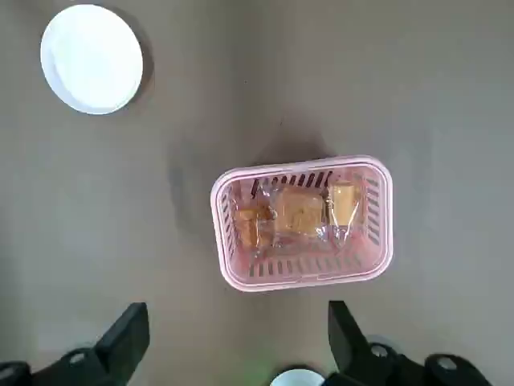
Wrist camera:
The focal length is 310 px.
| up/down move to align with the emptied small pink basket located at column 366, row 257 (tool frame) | 102 millimetres down |
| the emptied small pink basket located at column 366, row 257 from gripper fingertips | 442 millimetres |
